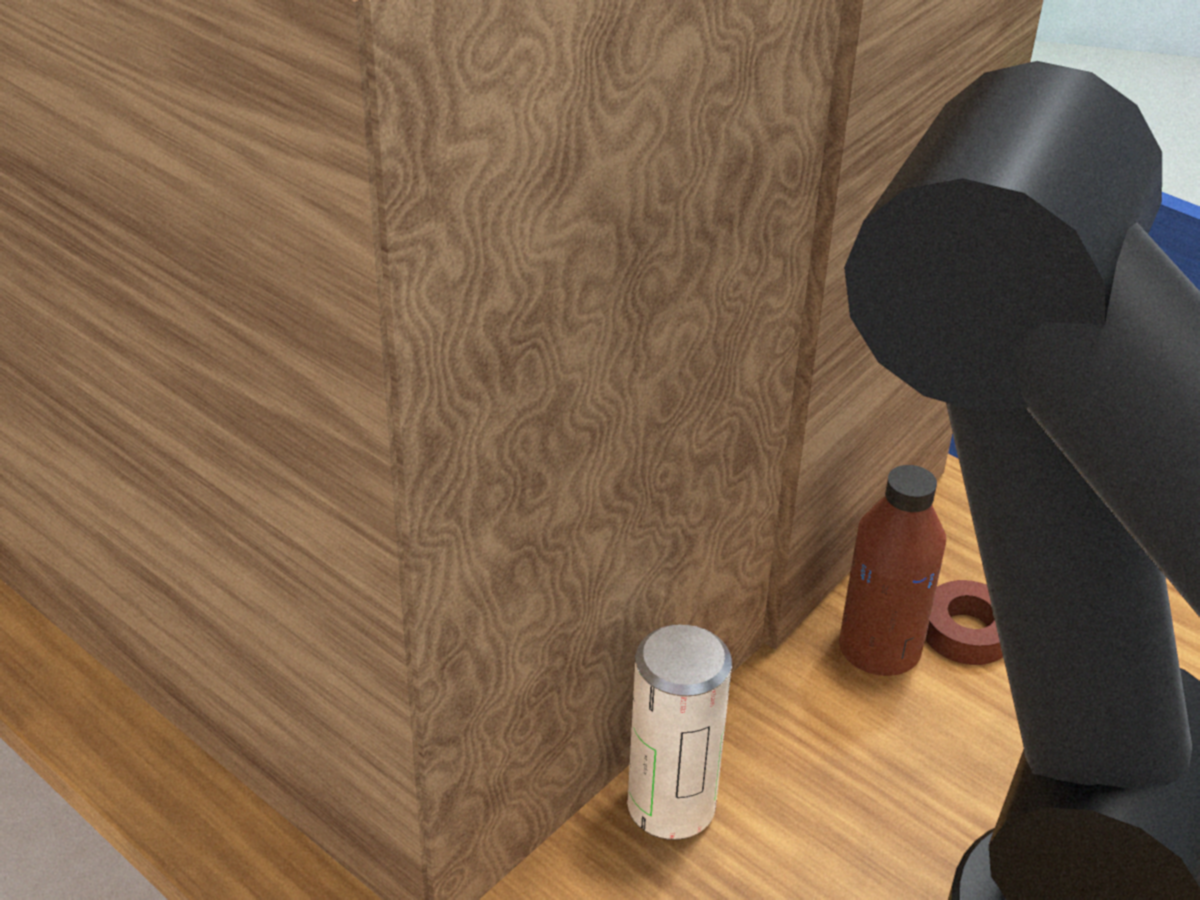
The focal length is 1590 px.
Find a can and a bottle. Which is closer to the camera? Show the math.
Can: pixel (677, 730), depth ≈ 87.5 cm
Bottle: pixel (894, 576), depth ≈ 99.1 cm
Comparison: 87.5 < 99.1
Answer: can
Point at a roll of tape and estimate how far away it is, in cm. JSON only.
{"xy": [959, 636], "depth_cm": 105.0}
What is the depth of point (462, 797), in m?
0.837
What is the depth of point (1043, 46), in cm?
337.3
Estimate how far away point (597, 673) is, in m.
0.895
